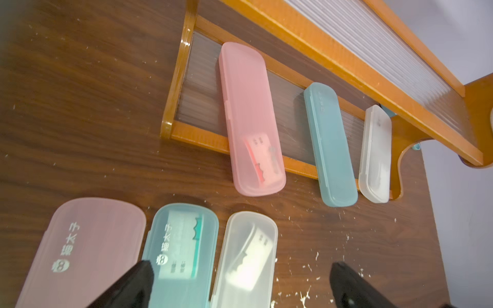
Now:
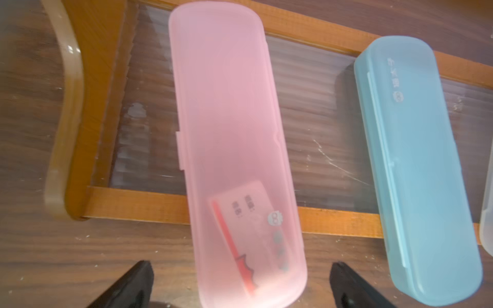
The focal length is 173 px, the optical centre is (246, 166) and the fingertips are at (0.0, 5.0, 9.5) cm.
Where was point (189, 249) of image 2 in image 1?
[218, 169]
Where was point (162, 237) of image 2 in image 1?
[202, 161]
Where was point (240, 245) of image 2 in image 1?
[257, 158]
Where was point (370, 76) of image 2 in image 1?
[311, 98]
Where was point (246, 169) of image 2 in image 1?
[259, 126]
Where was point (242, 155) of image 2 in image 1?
[257, 119]
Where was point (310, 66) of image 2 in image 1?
[283, 88]
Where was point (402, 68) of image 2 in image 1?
[324, 98]
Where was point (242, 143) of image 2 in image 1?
[257, 113]
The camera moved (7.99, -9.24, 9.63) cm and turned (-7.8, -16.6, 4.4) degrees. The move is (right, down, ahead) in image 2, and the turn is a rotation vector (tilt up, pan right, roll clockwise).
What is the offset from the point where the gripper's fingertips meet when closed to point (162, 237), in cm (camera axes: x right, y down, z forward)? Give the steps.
Match in image 1: (202, 161)
Lens distortion: small
With the camera's turn undone = (202, 161) rotated by (7.8, 16.6, -4.4) degrees = (252, 139)
Disparity in y = 139 - 237 = -98 px
Pixels from centre = 139 - 166 = -27 px
Depth = (focal length * move down - pixels from centre * move ahead) / disparity = (173 * (-9.24) - (-27) * 9.63) / (-98) = (-1598.52 - (-260.01)) / (-98) = -1338.51 / (-98) = 13.7 cm
Right of the camera ≈ -6.7 cm
Down from the camera ≈ 5.2 cm
From the fingertips = (right, down, depth) - fingertips = (-6.7, 5.2, 13.7) - (0.0, 5.0, 9.5) = (-6.7, 0.2, 4.2) cm
Between the fingers? no
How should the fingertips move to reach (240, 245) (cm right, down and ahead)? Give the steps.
Match in image 1: (257, 158)
Lens distortion: small
With the camera's turn undone = (257, 158) rotated by (7.8, 16.6, -4.4) degrees = (309, 130)
Disparity in y = 130 - 245 = -115 px
Pixels from centre = 130 - 166 = -36 px
Depth = (focal length * move down - pixels from centre * move ahead) / disparity = (173 * (-9.24) - (-36) * 9.63) / (-115) = (-1598.52 - (-346.68)) / (-115) = -1251.84 / (-115) = 10.9 cm
Right of the camera ≈ -0.4 cm
Down from the camera ≈ 4.6 cm
From the fingertips = (right, down, depth) - fingertips = (-0.4, 4.6, 10.9) - (0.0, 5.0, 9.5) = (-0.4, -0.4, 1.4) cm
Between the fingers? maybe
